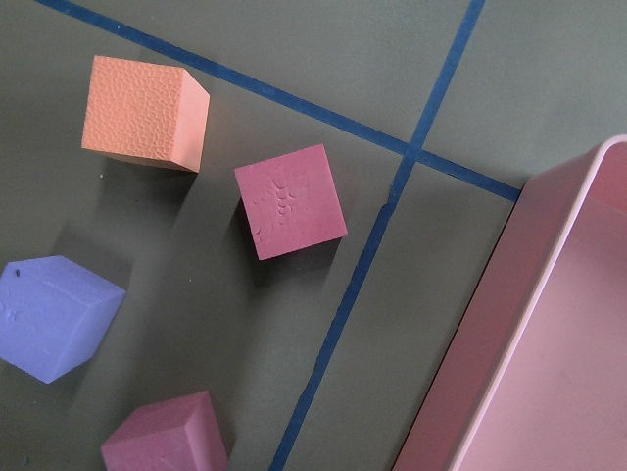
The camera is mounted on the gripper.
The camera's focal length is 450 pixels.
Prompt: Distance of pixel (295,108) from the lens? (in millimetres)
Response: 346

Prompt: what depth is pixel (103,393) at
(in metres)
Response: 0.357

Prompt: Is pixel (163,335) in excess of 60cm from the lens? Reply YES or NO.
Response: NO.

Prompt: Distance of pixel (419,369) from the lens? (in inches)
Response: 13.8

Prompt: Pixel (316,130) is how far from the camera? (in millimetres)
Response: 346

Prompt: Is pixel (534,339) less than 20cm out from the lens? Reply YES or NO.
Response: NO.

